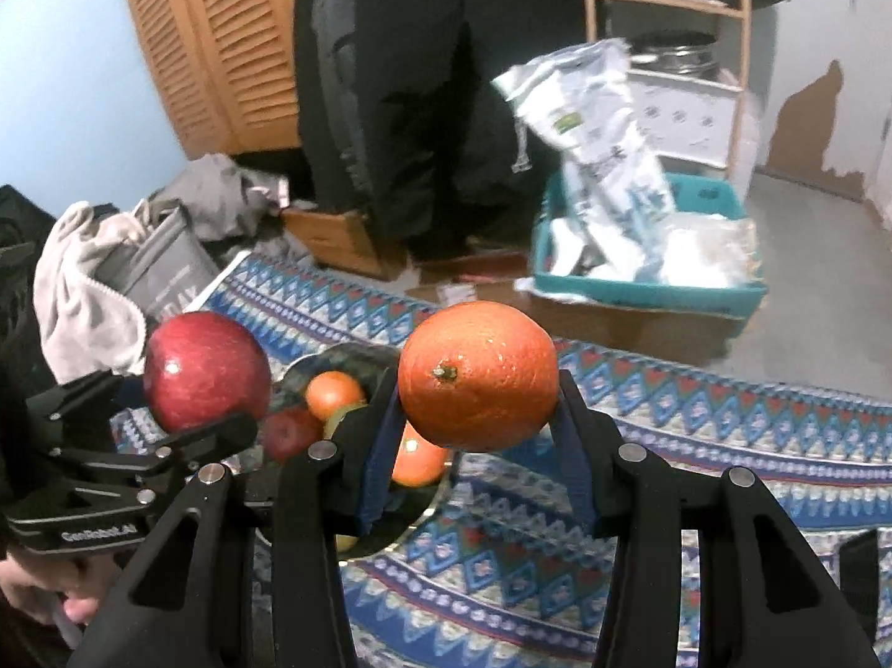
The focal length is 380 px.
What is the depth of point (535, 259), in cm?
52.8
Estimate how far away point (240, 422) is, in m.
0.136
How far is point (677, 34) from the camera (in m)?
0.617
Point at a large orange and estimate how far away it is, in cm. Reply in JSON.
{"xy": [480, 368], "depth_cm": 9.1}
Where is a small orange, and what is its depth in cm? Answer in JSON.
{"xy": [332, 390], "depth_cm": 36.5}
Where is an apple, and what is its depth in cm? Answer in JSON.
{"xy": [205, 365], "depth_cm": 13.1}
